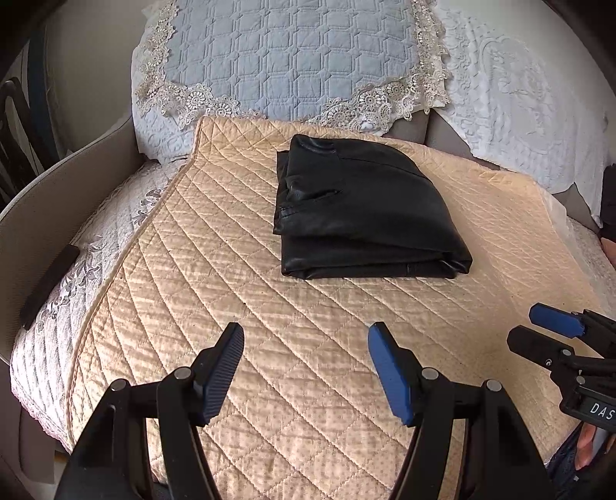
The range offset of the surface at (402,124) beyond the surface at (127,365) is 10.7 inches.
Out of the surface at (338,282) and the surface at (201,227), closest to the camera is the surface at (338,282).
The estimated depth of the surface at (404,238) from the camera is 8.4 inches.
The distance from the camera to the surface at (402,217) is 8.5 inches.
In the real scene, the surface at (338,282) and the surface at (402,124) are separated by 16.3 inches, point to point.
